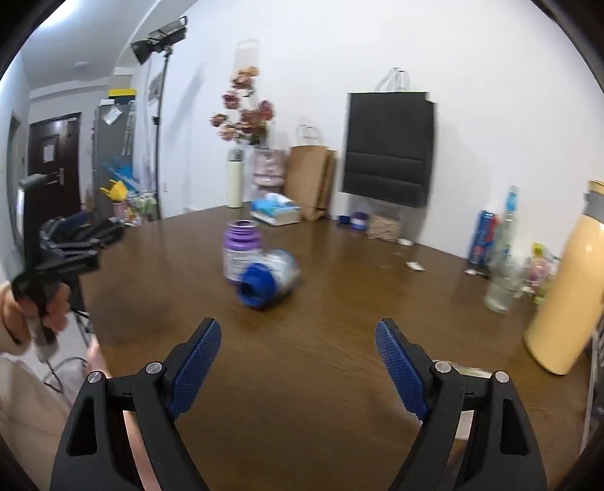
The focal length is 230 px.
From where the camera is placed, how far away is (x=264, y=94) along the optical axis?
0.860 metres

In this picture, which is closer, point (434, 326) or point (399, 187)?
point (434, 326)

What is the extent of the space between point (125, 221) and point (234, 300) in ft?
7.567

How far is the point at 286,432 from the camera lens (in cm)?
16.0

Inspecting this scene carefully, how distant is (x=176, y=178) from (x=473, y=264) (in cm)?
184.3

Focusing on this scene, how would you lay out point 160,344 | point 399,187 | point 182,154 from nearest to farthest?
1. point 160,344
2. point 399,187
3. point 182,154

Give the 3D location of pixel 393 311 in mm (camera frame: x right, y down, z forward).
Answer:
(152, 87, 342)

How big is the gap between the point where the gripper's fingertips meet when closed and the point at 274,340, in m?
0.160

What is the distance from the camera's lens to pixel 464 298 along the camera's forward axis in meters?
0.380

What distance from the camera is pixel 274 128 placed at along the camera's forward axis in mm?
892

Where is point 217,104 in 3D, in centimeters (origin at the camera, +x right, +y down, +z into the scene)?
(-46.2, -86.7, 106.1)

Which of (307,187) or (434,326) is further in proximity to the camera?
(307,187)

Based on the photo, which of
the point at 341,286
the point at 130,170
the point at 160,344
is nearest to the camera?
the point at 160,344

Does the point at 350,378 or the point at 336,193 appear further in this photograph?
the point at 336,193

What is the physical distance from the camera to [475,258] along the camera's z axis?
541mm

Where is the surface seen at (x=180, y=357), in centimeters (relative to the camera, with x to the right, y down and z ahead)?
(-4.6, 3.9, 7.6)

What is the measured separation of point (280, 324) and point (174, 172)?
170.2 cm

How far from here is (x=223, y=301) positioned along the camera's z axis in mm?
336

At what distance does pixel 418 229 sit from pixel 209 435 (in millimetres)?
752

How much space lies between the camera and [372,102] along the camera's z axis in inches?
21.07

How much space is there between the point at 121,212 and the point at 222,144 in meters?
1.763

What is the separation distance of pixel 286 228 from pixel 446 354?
54.9cm

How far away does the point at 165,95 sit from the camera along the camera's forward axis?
4.500 feet

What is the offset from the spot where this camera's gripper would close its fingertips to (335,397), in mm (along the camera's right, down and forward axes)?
(35, 104, 70)

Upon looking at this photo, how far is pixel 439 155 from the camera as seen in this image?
1.850ft

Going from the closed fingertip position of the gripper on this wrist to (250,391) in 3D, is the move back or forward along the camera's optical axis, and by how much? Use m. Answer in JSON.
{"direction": "forward", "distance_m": 0.070}

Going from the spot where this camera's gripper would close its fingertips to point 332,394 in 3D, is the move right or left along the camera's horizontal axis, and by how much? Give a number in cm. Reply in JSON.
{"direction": "right", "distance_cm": 3.3}
